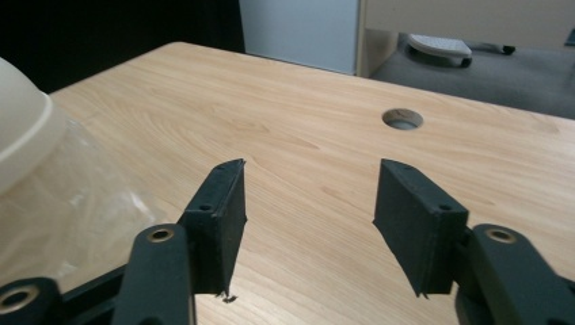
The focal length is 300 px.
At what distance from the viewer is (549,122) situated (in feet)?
1.10

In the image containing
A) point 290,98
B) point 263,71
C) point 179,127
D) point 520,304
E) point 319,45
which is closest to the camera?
point 520,304

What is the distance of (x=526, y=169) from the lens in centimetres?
28.3

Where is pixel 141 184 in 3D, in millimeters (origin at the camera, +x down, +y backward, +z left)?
(25, -317, 157)

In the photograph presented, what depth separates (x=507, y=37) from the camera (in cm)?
112.3

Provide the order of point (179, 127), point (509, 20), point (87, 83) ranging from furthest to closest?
point (509, 20)
point (87, 83)
point (179, 127)

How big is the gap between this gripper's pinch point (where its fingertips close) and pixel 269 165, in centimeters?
21.1

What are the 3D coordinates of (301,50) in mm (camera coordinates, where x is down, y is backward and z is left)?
(-642, -1694, -85)

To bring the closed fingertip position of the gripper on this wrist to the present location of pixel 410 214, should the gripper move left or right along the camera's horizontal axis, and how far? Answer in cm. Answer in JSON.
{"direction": "right", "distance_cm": 2.5}

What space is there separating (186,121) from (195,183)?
0.427 ft

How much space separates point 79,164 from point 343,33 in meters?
1.52

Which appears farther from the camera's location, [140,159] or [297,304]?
[140,159]

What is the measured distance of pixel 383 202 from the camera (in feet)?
0.32

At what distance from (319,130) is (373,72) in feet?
5.04

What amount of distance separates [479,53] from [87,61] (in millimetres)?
2097

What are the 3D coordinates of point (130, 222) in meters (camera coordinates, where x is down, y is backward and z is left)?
(0.046, -0.223, 0.119)

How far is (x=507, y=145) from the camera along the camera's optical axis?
0.31 m

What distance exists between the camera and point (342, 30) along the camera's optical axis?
148.6 cm

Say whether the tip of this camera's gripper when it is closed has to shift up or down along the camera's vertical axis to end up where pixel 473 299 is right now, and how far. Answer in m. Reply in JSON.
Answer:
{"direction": "down", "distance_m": 0.024}

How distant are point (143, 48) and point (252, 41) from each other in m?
0.73

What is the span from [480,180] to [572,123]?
6.27 inches

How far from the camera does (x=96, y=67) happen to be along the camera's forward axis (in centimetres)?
120.7

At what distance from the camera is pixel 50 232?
0.549 ft

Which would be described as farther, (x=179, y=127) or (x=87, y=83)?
(x=87, y=83)

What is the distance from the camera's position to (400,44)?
2.01 meters

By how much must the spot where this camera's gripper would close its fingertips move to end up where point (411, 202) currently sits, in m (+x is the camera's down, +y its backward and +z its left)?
(0.004, 0.034, -0.025)
